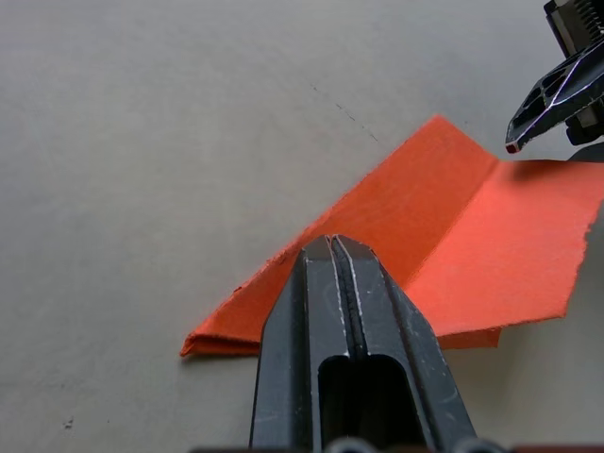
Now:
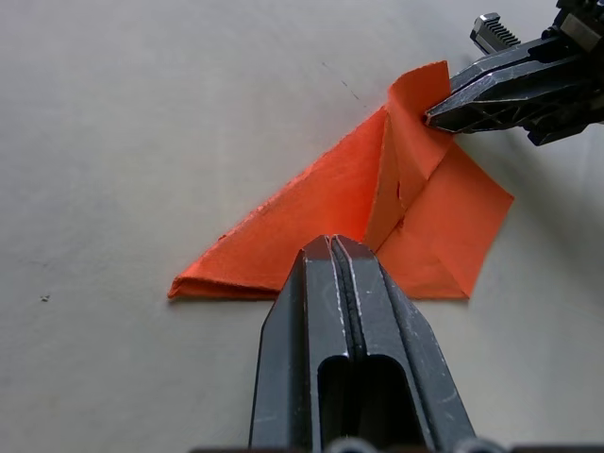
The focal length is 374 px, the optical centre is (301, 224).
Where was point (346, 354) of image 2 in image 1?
on the gripper
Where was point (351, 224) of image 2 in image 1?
hidden
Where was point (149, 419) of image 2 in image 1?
out of view
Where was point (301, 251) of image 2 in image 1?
on the gripper
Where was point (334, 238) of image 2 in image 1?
on the gripper
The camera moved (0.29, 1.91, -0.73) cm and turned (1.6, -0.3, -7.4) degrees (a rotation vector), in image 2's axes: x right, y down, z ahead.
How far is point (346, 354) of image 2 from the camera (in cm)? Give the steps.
Match in image 1: it moves with the camera, so can't triangulate
Estimated depth ~ 5.9 cm
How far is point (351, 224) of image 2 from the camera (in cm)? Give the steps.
Match in image 1: hidden, so can't triangulate
Estimated depth ~ 11.3 cm
